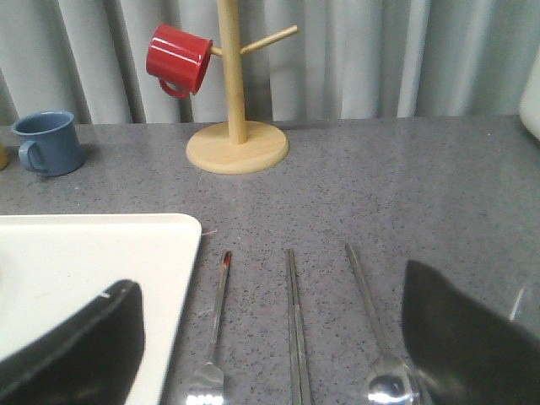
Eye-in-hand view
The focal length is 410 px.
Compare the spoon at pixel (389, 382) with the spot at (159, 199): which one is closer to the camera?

The spoon at pixel (389, 382)

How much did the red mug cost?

I can't tell the mug's price from the photo.

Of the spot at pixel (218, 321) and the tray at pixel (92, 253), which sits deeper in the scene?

The tray

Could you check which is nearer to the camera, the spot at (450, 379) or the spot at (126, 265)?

The spot at (450, 379)

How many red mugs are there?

One red mug

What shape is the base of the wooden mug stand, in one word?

Round

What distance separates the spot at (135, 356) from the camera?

Approx. 10.9 centimetres

